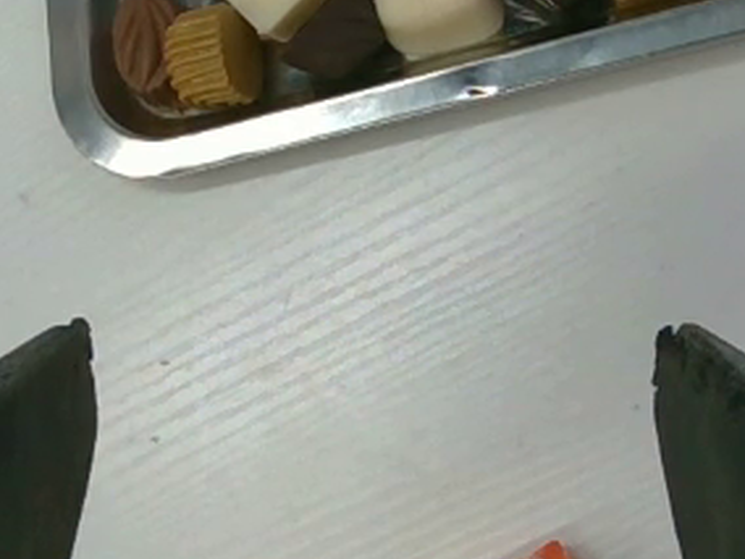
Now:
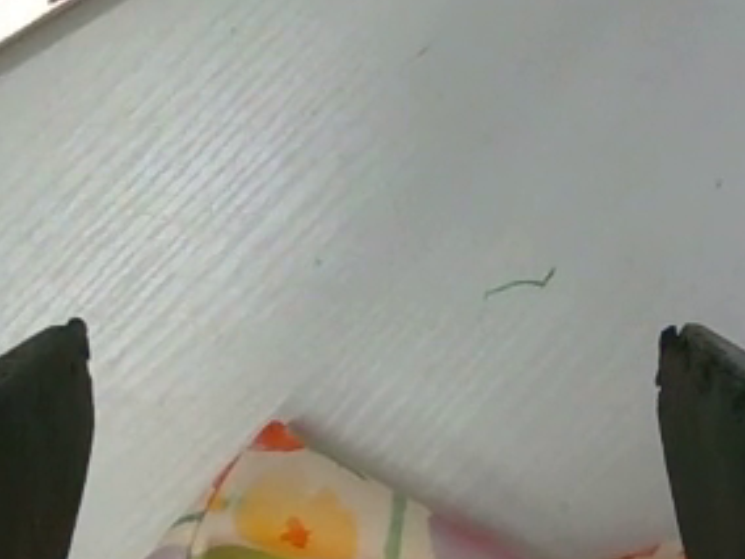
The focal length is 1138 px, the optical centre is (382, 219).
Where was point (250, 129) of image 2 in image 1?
[608, 264]
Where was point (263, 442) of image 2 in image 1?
[543, 557]
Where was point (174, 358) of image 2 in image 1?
[472, 448]
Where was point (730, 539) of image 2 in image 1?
on the gripper
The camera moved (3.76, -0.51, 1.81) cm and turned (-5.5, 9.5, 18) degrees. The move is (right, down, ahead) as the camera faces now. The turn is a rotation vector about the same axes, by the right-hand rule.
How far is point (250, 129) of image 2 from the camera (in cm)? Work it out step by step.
Same point in image 1: (608, 264)
Lens distortion: small
Corrected for the turn = (608, 264) rotated by (5.5, -9.5, -18) degrees = (406, 115)
Shift in x = 406 - 250 = 156 px
Pixels from centre = 406 - 382 = 24 px
Depth = (focal length · move right - pixels from centre · move ahead) / shift = (1138 · 3.76 - 24 · 1.81) / 156 = (4278.88 - 43.44) / 156 = 4235.44 / 156 = 27.2 cm
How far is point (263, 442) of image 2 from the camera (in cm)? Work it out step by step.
Same point in image 1: (543, 557)
Lens distortion: small
Corrected for the turn = (543, 557) rotated by (5.5, -9.5, -18) degrees = (431, 404)
Shift in x = 431 - 263 = 168 px
Pixels from centre = 431 - 382 = 49 px
Depth = (focal length · move right - pixels from centre · move ahead) / shift = (1138 · 3.76 - 49 · 1.81) / 168 = (4278.88 - 88.69) / 168 = 4190.19 / 168 = 24.9 cm
